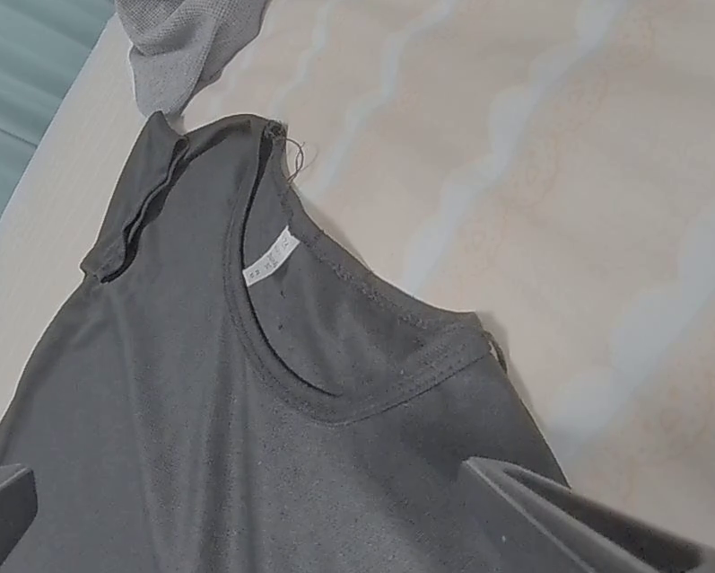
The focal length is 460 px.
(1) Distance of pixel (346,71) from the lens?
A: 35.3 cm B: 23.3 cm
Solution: B: 23.3 cm
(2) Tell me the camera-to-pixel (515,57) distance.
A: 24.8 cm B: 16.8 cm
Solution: B: 16.8 cm
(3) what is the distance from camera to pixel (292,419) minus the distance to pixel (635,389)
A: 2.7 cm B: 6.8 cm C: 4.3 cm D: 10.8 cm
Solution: B: 6.8 cm
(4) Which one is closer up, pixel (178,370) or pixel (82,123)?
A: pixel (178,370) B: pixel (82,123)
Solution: A: pixel (178,370)
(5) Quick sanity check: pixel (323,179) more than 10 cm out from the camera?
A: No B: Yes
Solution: B: Yes
